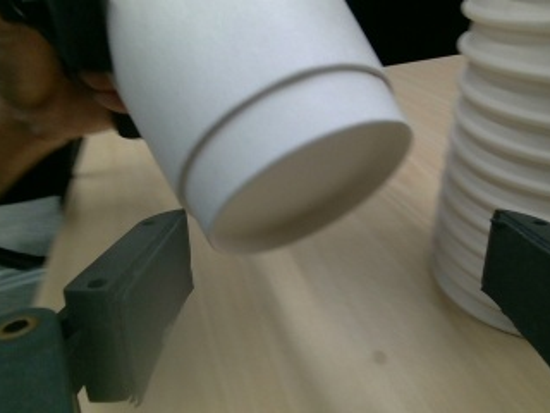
As for the surface at x=396, y=362 and the surface at x=243, y=145, the farther away is the surface at x=396, y=362.
From the viewpoint of this photo, the surface at x=420, y=136 is 32.9 centimetres away.
The camera sees the surface at x=451, y=112 at a depth of 36.8 centimetres.
Comparing the surface at x=311, y=396 with the surface at x=198, y=73, the nearer to the camera is the surface at x=198, y=73.
The z-distance from the camera to the surface at x=459, y=164 is 15.2 centimetres.
